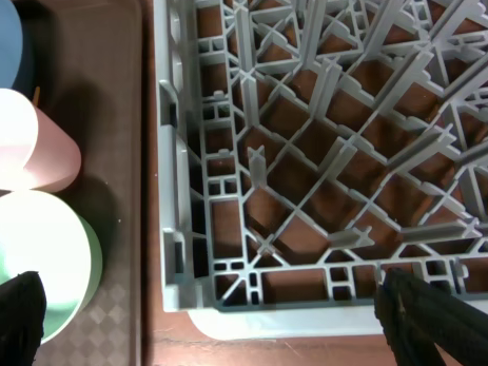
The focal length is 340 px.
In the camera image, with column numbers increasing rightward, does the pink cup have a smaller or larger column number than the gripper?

smaller

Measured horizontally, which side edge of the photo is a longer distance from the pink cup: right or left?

right

